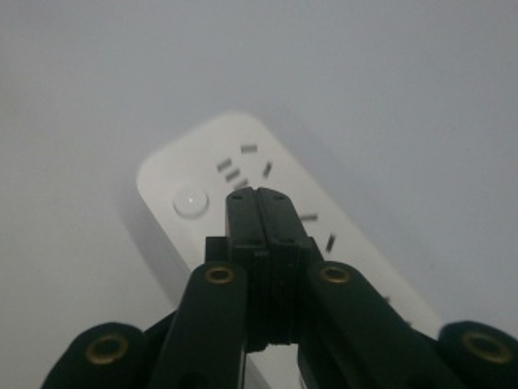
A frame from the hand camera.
Measure the width of the round button from the image.
a) 0.048 m
b) 0.014 m
c) 0.090 m
d) 0.025 m
b) 0.014 m
